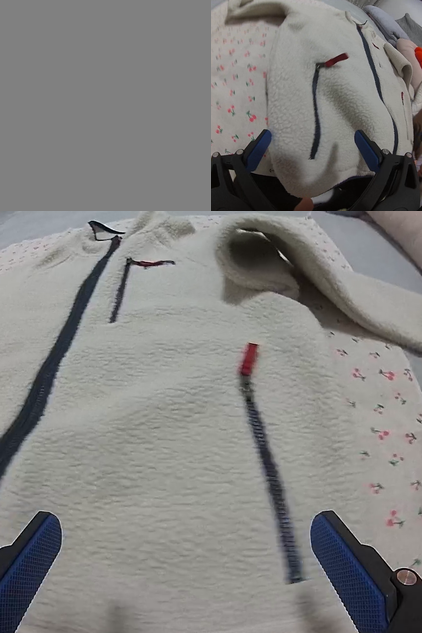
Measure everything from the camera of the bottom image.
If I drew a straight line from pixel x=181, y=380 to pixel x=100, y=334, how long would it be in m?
approx. 0.110 m

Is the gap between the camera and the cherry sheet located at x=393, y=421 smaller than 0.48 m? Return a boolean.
true

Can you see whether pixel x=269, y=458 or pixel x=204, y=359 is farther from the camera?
pixel x=204, y=359

